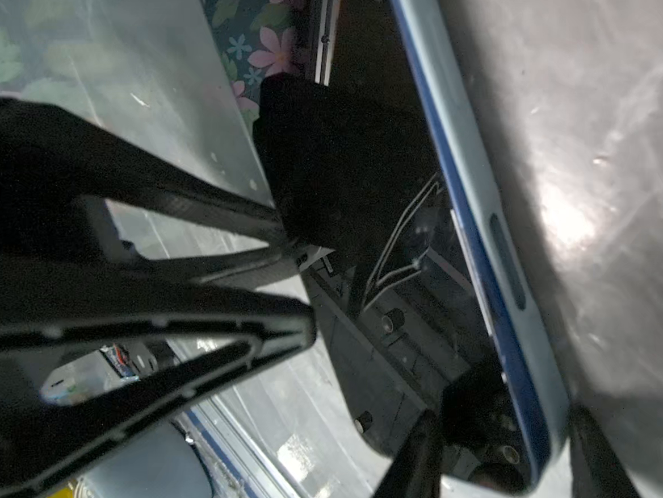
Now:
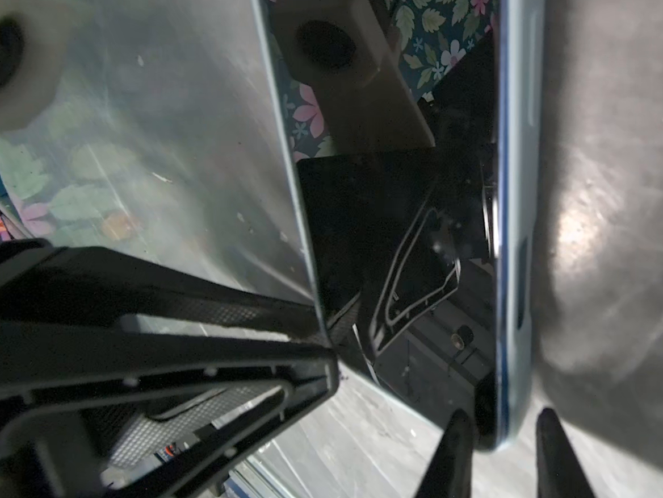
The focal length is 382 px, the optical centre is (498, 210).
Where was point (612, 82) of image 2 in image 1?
[555, 119]
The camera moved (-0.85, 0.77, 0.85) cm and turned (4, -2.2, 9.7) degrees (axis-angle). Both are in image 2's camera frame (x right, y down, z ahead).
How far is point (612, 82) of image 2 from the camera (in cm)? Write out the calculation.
Same point in image 1: (555, 119)
Lens distortion: small, but non-square pixels can throw off triangulation
Estimated depth ≈ 6.8 cm
